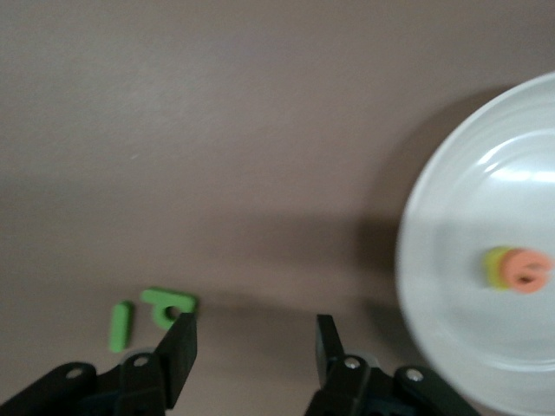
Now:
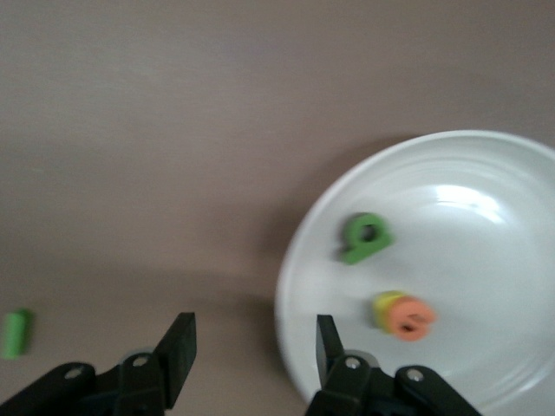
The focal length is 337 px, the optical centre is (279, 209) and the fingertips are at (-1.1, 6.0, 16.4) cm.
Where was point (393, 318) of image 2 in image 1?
[507, 272]
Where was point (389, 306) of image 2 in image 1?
[500, 261]
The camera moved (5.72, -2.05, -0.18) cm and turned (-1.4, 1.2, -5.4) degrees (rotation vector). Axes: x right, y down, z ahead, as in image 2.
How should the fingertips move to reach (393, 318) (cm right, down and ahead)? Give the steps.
Same point in image 1: (507, 272)
Lens distortion: small
With the camera's turn undone = (507, 272) rotated by (1.4, -1.2, 5.4) degrees = (489, 283)
Disparity in x = 489 − 393 = 96 px
Pixels from centre = 489 − 279 = 210 px
Depth = (focal length × move right − pixels from centre × move ahead) ÷ disparity = (337 × 5.72 − 210 × (-0.18)) ÷ 96 = (1927.64 − (-37.8)) ÷ 96 = 1965.44 ÷ 96 = 20.5 cm
Right of the camera = (x − centre x) × depth ÷ focal length = (393 − 279) × 20.5 ÷ 337 = 6.9 cm
Down from the camera = (y − centre y) × depth ÷ focal length = (318 − 209) × 20.5 ÷ 337 = 6.6 cm
From the fingertips = (right, down, depth) − fingertips = (6.9, 6.6, 20.5) − (-1.1, 6.0, 16.4) = (8.0, 0.6, 4.1) cm
Between the fingers? no
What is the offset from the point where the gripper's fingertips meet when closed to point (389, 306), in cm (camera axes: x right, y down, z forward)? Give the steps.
Same point in image 1: (500, 261)
Lens distortion: small
With the camera's turn undone = (500, 261) rotated by (1.4, -1.2, 5.4) degrees = (484, 272)
Disparity in x = 484 − 389 = 95 px
Pixels from centre = 484 − 279 = 205 px
Depth = (focal length × move right − pixels from centre × move ahead) ÷ disparity = (337 × 5.72 − 205 × (-0.18)) ÷ 95 = (1927.64 − (-36.9)) ÷ 95 = 1964.54 ÷ 95 = 20.7 cm
Right of the camera = (x − centre x) × depth ÷ focal length = (389 − 279) × 20.7 ÷ 337 = 6.8 cm
Down from the camera = (y − centre y) × depth ÷ focal length = (306 − 209) × 20.7 ÷ 337 = 6.0 cm
From the fingertips = (right, down, depth) − fingertips = (6.8, 6.0, 20.7) − (-1.1, 6.0, 16.4) = (7.9, 0.0, 4.3) cm
Between the fingers? no
